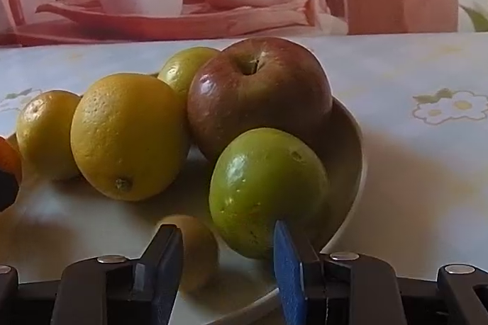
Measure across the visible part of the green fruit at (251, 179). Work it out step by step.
Actual size: about 4.1 cm
Edges: (223, 151), (302, 230)
Size in pixels = sqrt((302 - 223)^2 + (230 - 151)^2) = 112 px
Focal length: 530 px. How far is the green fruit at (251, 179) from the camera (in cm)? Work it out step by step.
Distance from the camera = focal length * actual size / size in pixels = 530 * 4.1 / 112 = 19.4 cm
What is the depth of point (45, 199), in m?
0.259
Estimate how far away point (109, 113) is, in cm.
22.3
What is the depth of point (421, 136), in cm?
25.9
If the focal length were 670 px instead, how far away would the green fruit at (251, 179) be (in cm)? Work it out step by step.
Distance from the camera = focal length * actual size / size in pixels = 670 * 4.1 / 112 = 24.5 cm
